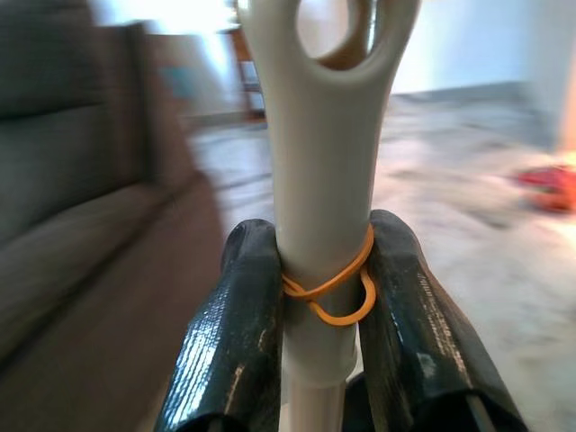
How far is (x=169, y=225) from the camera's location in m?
0.830

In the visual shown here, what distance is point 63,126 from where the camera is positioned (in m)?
0.742

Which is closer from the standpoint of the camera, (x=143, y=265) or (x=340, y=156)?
(x=340, y=156)

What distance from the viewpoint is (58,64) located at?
28.40 inches

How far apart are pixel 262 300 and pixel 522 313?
113.3cm

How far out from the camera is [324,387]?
105 mm

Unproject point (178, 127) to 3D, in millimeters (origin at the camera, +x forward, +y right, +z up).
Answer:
(885, -266, 209)

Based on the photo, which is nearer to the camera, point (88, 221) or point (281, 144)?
point (281, 144)

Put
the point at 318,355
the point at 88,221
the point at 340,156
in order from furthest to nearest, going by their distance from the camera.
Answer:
the point at 88,221 > the point at 318,355 > the point at 340,156

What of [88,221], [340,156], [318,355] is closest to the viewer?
[340,156]

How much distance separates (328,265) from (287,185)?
0.019 m

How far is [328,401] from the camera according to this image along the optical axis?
0.373 feet

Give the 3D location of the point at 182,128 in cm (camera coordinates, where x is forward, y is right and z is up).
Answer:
(89.9, -26.1, 21.0)

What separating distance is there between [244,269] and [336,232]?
0.019m

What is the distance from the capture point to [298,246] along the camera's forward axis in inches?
2.89

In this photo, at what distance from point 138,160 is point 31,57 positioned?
10.60 inches

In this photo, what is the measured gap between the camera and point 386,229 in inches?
2.98

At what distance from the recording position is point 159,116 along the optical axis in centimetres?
83.0

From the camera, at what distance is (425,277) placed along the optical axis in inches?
2.52

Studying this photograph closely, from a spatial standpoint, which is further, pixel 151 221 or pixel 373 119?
pixel 151 221

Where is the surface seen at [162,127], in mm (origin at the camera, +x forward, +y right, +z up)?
(834, -288, 197)

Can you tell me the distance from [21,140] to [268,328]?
0.907 m

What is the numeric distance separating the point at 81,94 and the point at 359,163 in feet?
2.715
